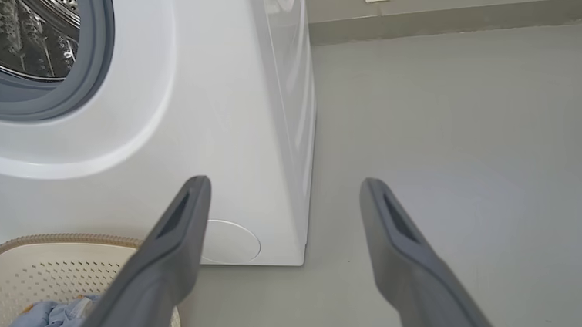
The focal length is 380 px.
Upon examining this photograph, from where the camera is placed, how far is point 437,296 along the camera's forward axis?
7.2 cm

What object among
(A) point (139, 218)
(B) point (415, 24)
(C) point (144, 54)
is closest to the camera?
(C) point (144, 54)

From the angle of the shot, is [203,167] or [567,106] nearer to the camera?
[203,167]

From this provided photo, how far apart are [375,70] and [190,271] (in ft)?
2.942

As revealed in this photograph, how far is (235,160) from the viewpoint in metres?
0.404

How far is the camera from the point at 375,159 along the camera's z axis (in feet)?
2.303

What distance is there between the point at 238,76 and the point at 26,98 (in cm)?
26.2

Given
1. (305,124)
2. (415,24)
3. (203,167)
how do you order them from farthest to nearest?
(415,24) → (305,124) → (203,167)

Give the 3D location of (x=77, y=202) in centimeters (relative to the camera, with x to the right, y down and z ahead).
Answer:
(-27.5, 5.0, 48.7)

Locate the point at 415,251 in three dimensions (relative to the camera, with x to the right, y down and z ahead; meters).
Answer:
(0.025, 0.018, 0.081)

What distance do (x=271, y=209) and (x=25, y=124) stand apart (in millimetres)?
303

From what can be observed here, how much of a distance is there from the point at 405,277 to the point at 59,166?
0.486 m

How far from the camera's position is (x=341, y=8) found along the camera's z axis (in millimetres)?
1025

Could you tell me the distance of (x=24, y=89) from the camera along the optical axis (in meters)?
0.413

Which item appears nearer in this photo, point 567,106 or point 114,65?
point 114,65

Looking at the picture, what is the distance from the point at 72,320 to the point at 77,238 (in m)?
0.099

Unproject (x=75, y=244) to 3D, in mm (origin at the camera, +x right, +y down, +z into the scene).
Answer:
(-285, 108, 504)

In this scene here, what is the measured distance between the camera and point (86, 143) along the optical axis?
43.3 cm

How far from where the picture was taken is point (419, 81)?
862 mm

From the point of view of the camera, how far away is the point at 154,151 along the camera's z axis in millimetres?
407

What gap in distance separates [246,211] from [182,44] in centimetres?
22.3

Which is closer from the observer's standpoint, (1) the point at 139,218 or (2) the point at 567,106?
(1) the point at 139,218

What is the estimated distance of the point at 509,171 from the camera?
641 mm
